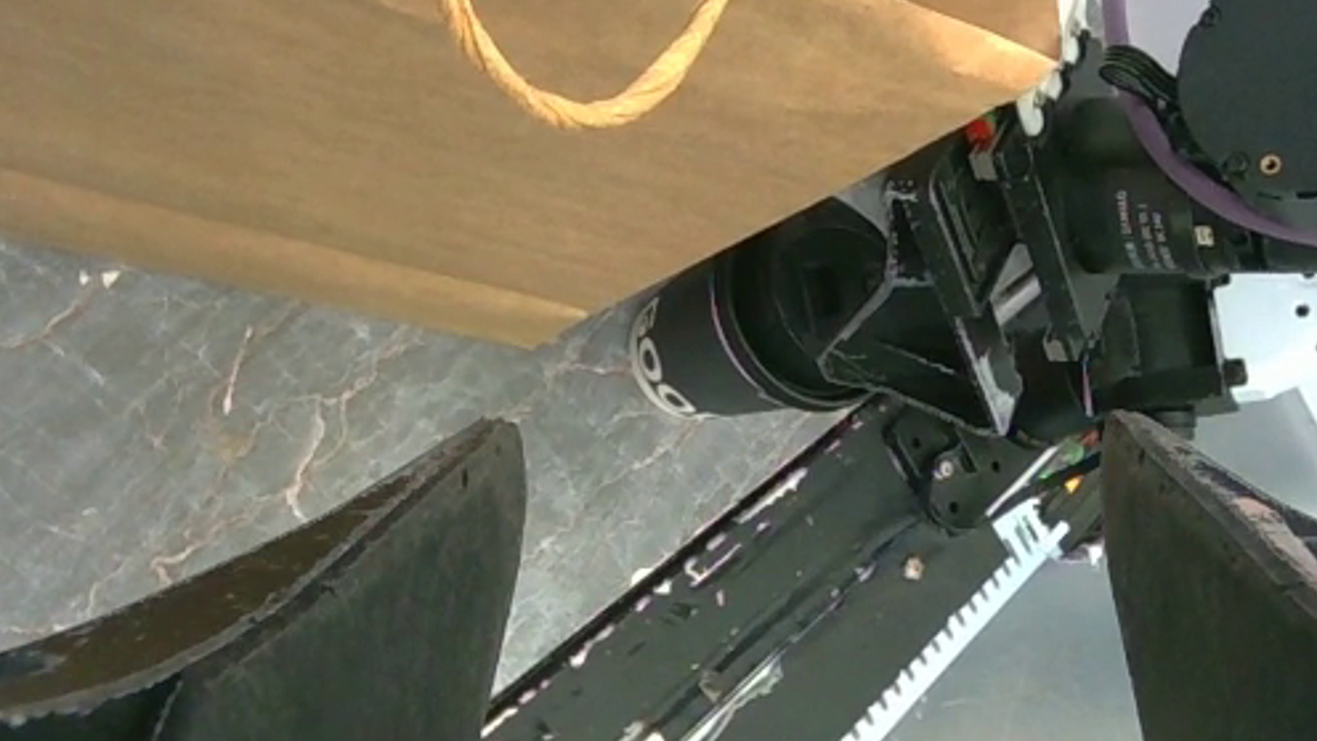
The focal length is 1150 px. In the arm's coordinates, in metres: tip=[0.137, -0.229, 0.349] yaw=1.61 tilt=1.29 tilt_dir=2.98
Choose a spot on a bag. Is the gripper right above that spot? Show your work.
Bag: pixel (65, 19)
Going straight down, the gripper lands at: (275, 618)
Offset right in the image ≈ -0.095 m
Offset up in the image ≈ 0.109 m
Image right, in the arm's axes = (cos(yaw), sin(yaw)) = (cos(1.61), sin(1.61)) = (-0.039, 0.999)
Image up, in the arm's axes = (-sin(yaw), cos(yaw)) = (-0.999, -0.039)
Move = offset right · image right + offset up · image up = -0.095 · (-0.039, 0.999) + 0.109 · (-0.999, -0.039) = (-0.105, -0.099) m
New position = tip + move = (0.137, -0.229) + (-0.105, -0.099) = (0.032, -0.328) m
Length of the move = √((-0.105)² + (-0.099)²) = 0.144 m
Lined up (within 0.02 m)? 0.144 ≥ 0.02, so no
